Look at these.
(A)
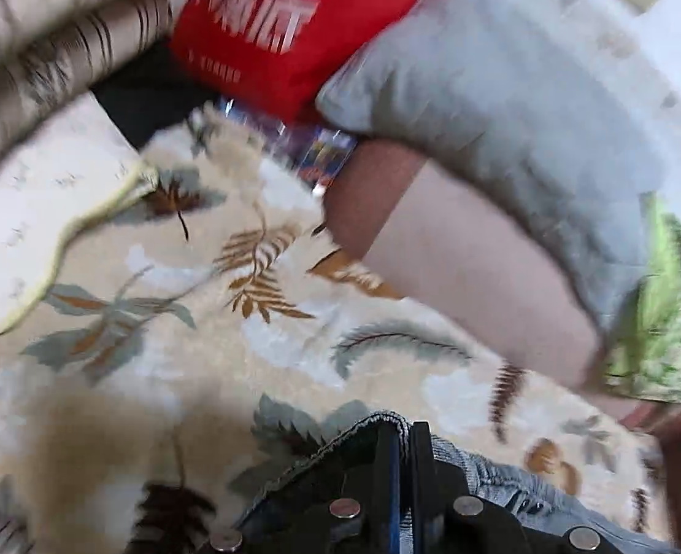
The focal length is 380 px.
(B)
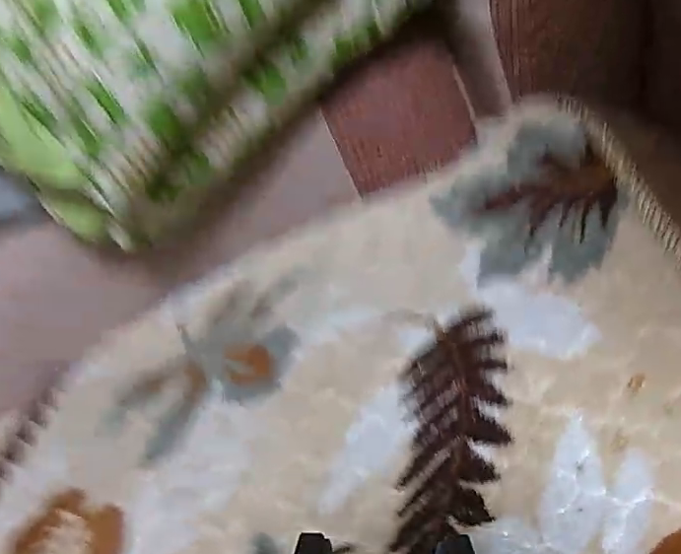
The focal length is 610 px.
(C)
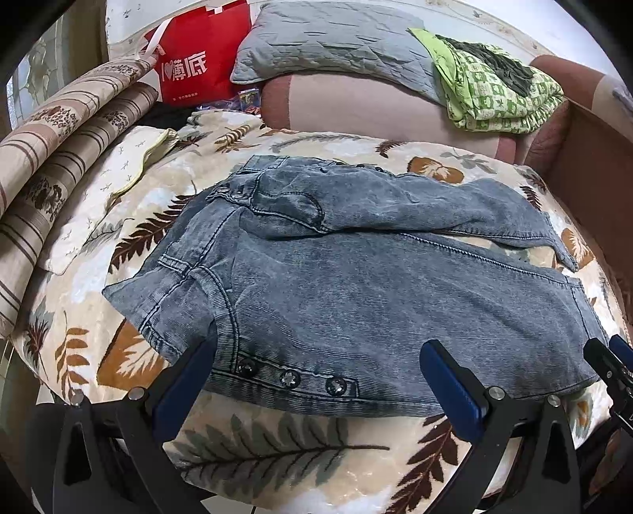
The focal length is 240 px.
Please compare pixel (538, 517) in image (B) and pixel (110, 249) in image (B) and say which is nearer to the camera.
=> pixel (538, 517) in image (B)
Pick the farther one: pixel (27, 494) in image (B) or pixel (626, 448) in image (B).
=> pixel (27, 494) in image (B)
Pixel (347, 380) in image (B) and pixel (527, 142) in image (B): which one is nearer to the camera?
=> pixel (347, 380) in image (B)
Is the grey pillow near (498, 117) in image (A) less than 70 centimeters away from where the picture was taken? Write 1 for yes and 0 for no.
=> 1
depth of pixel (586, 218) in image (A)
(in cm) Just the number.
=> 43.1
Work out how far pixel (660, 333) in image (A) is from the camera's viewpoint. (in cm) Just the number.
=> 41.9
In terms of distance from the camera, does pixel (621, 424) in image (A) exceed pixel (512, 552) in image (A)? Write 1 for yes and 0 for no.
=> 1
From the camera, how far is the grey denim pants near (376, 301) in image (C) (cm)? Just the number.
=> 20.3
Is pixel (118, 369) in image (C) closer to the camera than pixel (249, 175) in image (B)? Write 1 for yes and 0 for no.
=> 1
